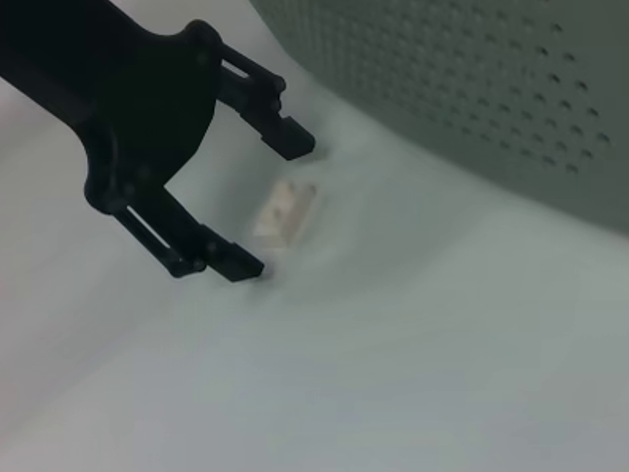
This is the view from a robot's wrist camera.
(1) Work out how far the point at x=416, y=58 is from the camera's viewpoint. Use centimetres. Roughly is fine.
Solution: About 33 cm.
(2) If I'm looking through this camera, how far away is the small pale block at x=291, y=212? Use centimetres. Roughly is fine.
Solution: About 43 cm.
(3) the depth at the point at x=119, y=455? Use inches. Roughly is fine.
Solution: About 16 in.
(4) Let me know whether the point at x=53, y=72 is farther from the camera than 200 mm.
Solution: Yes.
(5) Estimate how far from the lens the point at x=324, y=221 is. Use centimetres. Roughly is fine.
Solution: About 42 cm.
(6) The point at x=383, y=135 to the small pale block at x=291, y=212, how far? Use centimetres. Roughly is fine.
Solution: About 6 cm.
